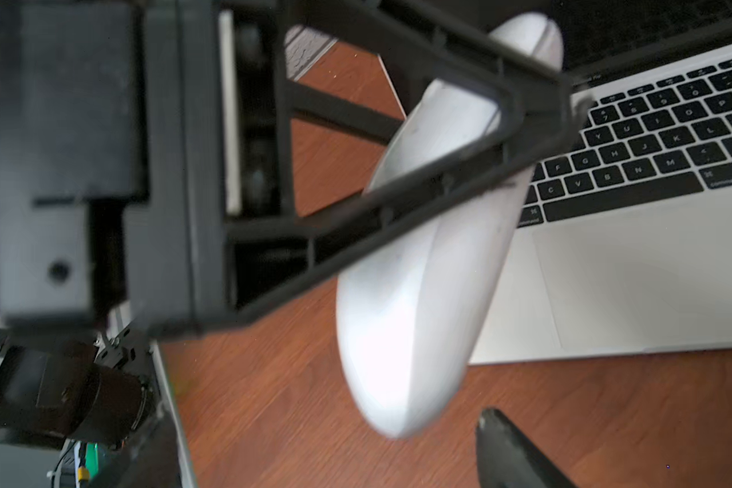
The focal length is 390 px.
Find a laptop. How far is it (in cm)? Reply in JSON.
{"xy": [709, 229], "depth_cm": 24.7}
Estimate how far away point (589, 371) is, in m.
0.245
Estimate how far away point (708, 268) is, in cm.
23.8
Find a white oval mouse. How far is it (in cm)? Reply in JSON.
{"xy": [415, 294], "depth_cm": 8.6}
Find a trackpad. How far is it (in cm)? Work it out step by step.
Position in the image: (705, 270)
Endpoints: (694, 196), (709, 344)
Span in pixels = sqrt((709 - 694)^2 + (344 - 196)^2) = 149 px
Real span ≈ 9.3 cm
Distance from the camera = focal length * real span / span in pixels = 390 * 9.3 / 149 = 24.3 cm
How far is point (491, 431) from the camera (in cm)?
8.7
